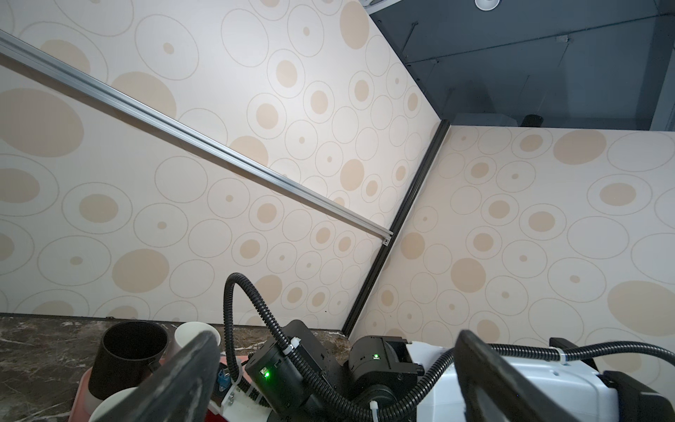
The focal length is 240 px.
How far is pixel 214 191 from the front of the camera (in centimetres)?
59.6

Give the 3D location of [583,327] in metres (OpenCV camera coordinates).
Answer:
(0.598, 0.262, 0.564)

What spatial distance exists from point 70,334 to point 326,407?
0.538 m

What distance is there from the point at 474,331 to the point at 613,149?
23.21 inches

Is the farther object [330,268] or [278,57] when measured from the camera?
[330,268]

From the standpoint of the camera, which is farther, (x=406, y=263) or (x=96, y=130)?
(x=406, y=263)

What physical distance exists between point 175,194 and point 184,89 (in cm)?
21.9

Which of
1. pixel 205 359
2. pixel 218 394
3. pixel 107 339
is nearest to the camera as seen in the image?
pixel 205 359

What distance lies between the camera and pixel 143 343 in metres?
0.411

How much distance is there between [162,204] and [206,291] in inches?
9.97

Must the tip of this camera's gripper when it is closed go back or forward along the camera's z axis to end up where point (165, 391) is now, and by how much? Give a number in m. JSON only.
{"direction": "back", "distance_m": 0.028}

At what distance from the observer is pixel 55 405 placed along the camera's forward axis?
13.48 inches

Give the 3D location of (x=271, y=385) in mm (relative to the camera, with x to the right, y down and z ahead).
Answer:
(-61, 160, 230)

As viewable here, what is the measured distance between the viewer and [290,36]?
0.582m

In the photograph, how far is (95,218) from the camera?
1.591 feet

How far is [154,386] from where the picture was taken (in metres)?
0.067

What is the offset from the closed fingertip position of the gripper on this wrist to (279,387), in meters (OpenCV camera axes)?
(-0.054, 0.111, 0.135)

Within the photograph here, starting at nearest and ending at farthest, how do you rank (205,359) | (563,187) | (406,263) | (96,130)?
(205,359)
(96,130)
(563,187)
(406,263)

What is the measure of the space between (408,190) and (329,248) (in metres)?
0.417

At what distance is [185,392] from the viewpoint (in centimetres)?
7.5

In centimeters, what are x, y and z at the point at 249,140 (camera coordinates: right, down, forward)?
(-21.8, -16.6, 60.1)

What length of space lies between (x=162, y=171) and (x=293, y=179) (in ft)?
1.026

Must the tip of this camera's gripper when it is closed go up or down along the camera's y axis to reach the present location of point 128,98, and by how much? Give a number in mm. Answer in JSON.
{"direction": "up", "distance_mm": 246}

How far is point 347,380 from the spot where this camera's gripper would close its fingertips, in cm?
21.3

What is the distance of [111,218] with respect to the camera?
499 millimetres

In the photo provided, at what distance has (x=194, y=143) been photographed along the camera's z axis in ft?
1.671
